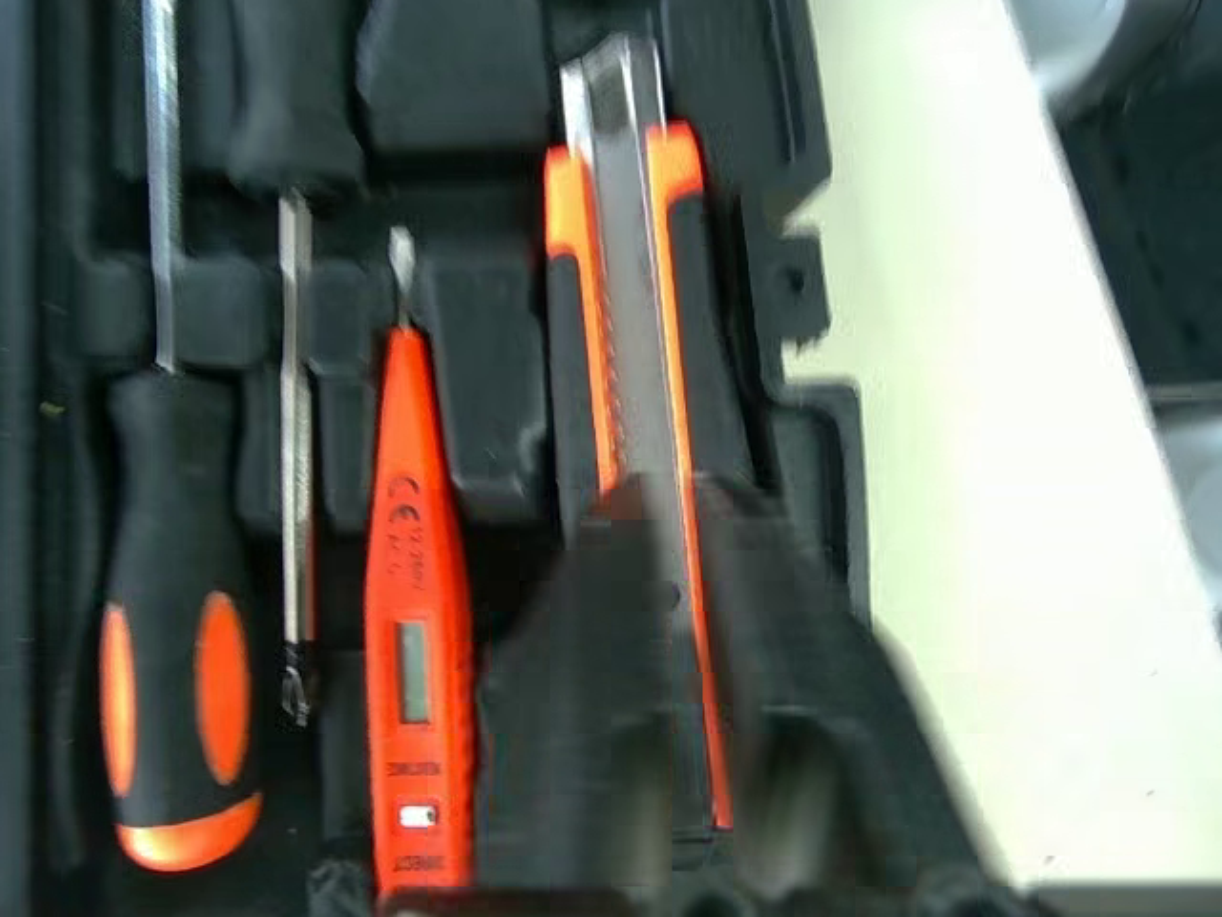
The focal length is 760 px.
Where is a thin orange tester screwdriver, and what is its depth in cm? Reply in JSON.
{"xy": [415, 610], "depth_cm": 12.3}
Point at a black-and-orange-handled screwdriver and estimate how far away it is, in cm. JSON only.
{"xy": [178, 669], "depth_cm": 11.8}
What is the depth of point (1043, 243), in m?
0.156
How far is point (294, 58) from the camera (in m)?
0.130
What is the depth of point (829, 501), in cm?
13.7
